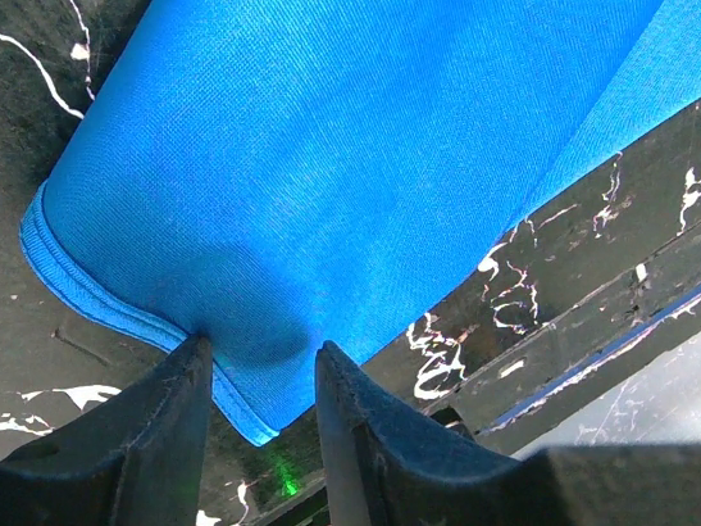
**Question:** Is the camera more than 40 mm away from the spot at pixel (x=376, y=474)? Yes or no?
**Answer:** yes

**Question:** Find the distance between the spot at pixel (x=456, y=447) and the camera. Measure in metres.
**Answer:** 0.080 m

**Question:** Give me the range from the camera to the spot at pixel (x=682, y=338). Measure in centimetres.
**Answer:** 37.9 cm

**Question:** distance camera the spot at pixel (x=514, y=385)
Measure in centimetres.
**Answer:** 30.9 cm

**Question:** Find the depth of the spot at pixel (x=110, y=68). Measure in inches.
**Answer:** 4.4 in

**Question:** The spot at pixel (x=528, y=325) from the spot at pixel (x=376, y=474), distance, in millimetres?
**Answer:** 219 mm

